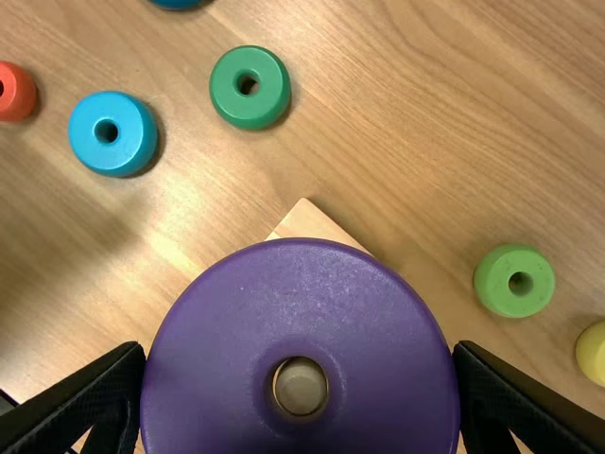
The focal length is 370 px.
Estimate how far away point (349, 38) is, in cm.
27.0
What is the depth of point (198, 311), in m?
0.087
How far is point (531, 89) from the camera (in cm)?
26.6
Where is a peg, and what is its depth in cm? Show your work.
Pixel: (300, 387)
Opposite edges: (272, 387), (327, 387)
Apparent span = 327 - 272 = 55 px
True span ≈ 1.3 cm
Distance from the camera = focal length × true span / apparent span = 370 × 1.3 / 55 = 8.7 cm
